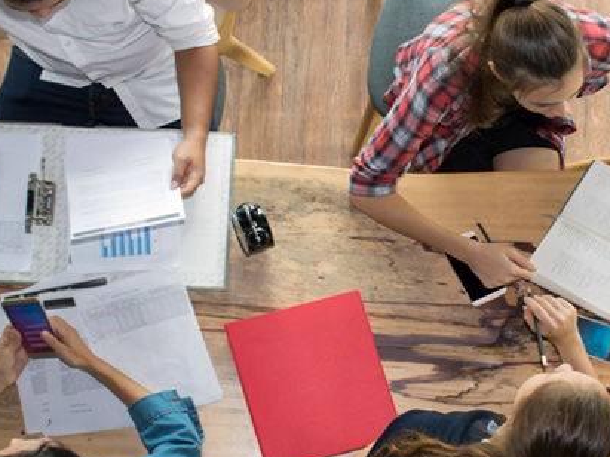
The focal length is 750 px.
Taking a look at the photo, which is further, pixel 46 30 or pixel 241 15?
pixel 241 15

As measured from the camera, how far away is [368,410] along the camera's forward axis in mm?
1365

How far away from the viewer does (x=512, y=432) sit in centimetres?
116

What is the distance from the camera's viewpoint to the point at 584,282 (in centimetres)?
140

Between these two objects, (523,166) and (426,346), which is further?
(523,166)

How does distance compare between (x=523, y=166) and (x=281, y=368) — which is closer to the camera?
(x=281, y=368)

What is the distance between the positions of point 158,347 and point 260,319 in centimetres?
19

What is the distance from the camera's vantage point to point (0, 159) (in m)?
1.48

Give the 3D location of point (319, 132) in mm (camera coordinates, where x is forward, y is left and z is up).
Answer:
(2444, -50, 311)

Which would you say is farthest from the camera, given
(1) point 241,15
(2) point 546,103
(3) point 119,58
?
(1) point 241,15

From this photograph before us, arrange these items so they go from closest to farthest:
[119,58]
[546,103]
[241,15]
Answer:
[546,103] → [119,58] → [241,15]

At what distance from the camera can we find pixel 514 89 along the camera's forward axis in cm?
133

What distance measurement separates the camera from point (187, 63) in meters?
1.60

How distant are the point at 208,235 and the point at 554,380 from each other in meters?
0.68

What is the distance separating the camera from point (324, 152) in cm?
243

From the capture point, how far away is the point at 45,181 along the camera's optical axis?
147 centimetres

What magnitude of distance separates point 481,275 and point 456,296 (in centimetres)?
6

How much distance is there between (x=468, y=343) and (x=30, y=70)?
3.77ft

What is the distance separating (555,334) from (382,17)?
91 centimetres

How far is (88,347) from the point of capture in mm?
1402

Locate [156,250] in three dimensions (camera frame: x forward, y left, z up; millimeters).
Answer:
(1434, 275, -40)

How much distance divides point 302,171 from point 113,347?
0.49m

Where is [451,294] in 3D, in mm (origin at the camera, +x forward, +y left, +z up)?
(1422, -283, -127)
